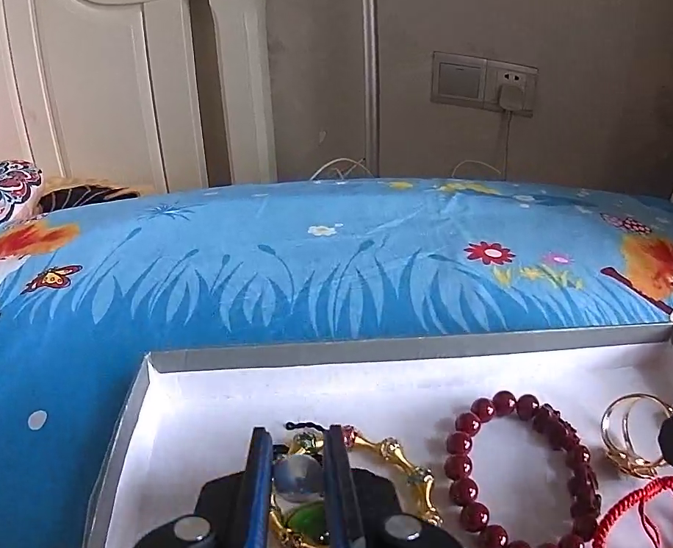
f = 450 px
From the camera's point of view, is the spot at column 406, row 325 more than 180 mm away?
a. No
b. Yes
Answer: b
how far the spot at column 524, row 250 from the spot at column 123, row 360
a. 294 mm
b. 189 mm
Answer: a
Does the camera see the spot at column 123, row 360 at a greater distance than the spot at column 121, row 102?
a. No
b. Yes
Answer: a
